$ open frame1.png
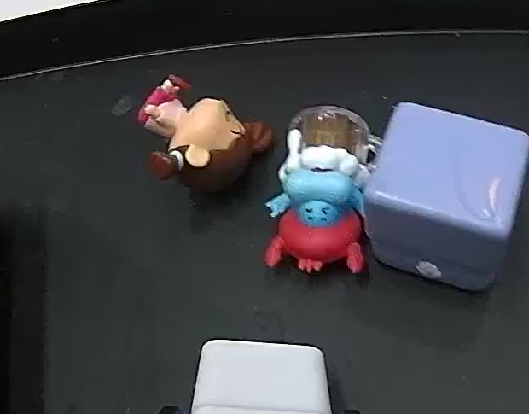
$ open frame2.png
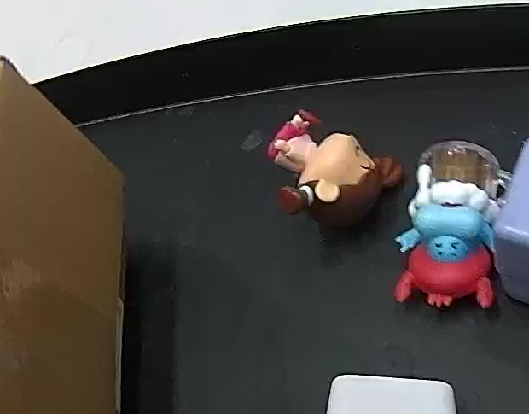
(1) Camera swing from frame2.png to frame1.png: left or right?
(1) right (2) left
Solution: 1
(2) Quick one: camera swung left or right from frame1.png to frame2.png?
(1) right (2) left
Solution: 2
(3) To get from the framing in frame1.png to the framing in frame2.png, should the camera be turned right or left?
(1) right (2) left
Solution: 2
